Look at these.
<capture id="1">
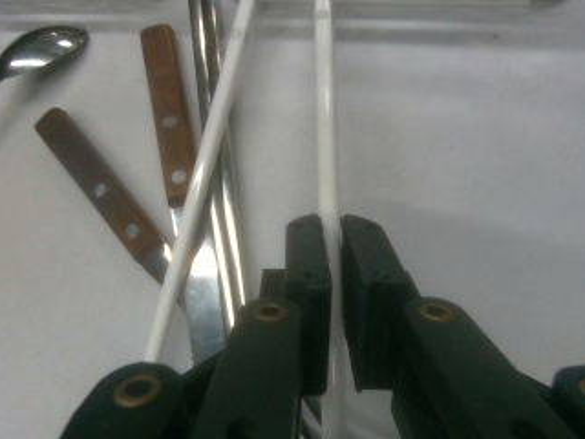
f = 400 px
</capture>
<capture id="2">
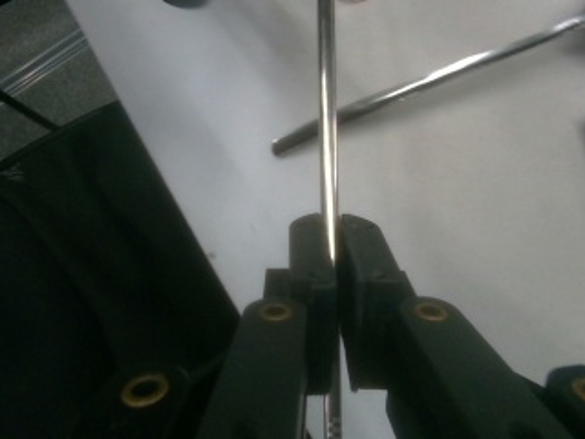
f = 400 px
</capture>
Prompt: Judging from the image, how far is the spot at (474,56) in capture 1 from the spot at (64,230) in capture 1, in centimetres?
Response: about 18.5 centimetres

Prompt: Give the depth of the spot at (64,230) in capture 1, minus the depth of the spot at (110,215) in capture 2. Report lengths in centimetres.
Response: -8.2 centimetres

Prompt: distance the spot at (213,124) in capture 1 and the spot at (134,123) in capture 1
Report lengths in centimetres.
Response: about 4.7 centimetres

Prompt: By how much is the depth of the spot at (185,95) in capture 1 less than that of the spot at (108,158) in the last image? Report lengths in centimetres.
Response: 10.3 centimetres

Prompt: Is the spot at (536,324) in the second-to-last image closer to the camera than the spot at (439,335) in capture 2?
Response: nope

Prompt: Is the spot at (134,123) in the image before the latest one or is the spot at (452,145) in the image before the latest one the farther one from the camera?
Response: the spot at (134,123) in the image before the latest one

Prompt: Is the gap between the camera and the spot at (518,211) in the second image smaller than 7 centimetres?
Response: nope

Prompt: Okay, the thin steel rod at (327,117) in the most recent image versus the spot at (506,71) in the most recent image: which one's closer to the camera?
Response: the thin steel rod at (327,117) in the most recent image

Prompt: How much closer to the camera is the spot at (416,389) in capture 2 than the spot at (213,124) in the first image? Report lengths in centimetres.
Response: 10.5 centimetres

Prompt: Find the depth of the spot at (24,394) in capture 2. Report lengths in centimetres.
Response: about 19.2 centimetres

